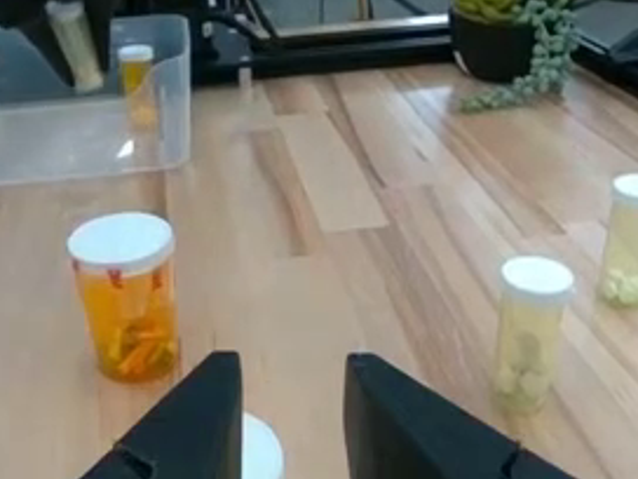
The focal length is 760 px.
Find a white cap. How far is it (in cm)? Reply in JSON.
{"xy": [123, 243], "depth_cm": 32.4}
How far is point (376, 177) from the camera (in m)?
0.520
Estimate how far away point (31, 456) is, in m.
0.311
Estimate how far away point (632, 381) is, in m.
0.330
